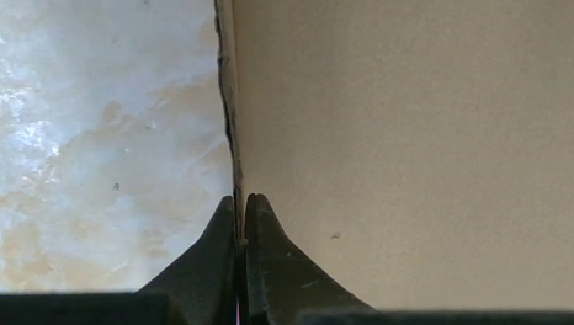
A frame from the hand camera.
Can you tell how far the point at (152, 241) is from the camera?
~0.177 meters

how far away is the point at (504, 177) from the camera in this shot
~0.183 meters

Distance, the point at (504, 177) to the point at (152, 241)?
~0.120 meters

What's the distance from my viewpoint to the point at (362, 22)?
~0.148 meters

If I'm looking through this camera, how far away is the point at (298, 33)?
~0.147 meters

What distance is there between the point at (36, 240) and the point at (394, 75)?
~0.126 meters

What's the length of the vector from the point at (441, 126) to the point at (362, 22)?
~0.044 meters

I need to know if the point at (36, 240) is closer than 0.092 meters to the camera. Return a boolean.
False

